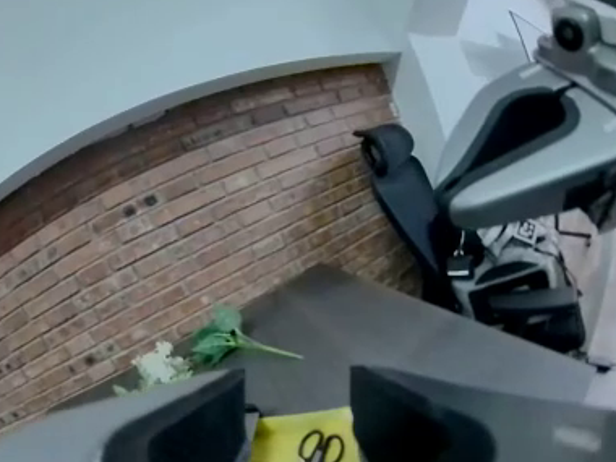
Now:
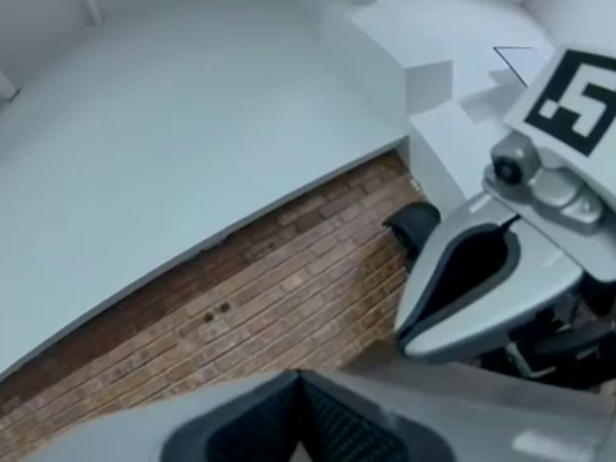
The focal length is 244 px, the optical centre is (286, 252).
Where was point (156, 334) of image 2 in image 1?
[66, 228]
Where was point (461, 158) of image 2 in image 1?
[449, 95]
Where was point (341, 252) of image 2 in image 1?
[299, 158]
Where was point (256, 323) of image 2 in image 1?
[187, 224]
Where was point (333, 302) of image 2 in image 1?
[280, 212]
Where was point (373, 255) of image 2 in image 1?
[334, 170]
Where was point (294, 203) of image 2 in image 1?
[255, 88]
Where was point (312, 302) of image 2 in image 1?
[256, 208]
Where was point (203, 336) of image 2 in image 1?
[121, 233]
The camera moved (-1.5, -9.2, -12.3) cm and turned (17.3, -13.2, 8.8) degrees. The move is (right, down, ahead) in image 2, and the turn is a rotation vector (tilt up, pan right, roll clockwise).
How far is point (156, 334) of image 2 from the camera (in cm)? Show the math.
In image 1: (66, 228)
Lens distortion: too large to triangulate
Depth ≈ 83.4 cm
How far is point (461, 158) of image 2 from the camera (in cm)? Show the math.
In image 1: (449, 95)
Lens distortion: too large to triangulate
Depth ≈ 95.7 cm
